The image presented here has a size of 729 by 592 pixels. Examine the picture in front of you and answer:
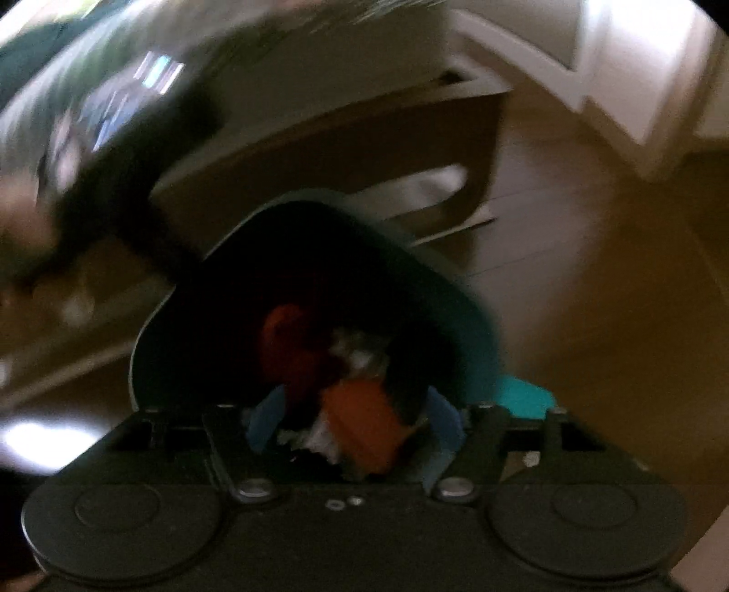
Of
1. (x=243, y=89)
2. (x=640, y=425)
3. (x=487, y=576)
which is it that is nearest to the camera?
(x=487, y=576)

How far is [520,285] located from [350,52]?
1.434ft

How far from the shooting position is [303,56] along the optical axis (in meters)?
0.228

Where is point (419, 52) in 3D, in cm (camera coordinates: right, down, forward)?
(4.8, -24.7, 24.9)

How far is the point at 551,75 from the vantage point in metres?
0.679

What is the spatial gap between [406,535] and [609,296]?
63.6 centimetres

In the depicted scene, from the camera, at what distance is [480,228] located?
1.884 ft

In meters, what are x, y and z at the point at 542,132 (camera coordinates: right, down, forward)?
(0.431, -0.449, 0.678)

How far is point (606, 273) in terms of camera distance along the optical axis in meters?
0.524

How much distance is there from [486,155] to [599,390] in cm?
40.1

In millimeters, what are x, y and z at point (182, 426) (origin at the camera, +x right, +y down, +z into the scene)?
(-54, 33, 83)

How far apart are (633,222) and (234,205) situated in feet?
2.530

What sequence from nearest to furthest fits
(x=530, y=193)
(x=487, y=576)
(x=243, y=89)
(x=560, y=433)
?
1. (x=487, y=576)
2. (x=560, y=433)
3. (x=243, y=89)
4. (x=530, y=193)

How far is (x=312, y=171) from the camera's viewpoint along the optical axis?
12.89 inches

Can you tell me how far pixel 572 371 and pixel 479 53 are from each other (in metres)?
1.061

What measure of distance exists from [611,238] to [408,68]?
0.544 m

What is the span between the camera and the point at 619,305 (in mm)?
497

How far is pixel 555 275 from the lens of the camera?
1.733ft

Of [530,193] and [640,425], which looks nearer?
[640,425]

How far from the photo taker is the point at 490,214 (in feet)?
1.901

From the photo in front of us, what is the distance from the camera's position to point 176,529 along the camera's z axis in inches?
1.57

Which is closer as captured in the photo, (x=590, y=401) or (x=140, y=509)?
(x=140, y=509)

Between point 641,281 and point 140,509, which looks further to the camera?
point 641,281
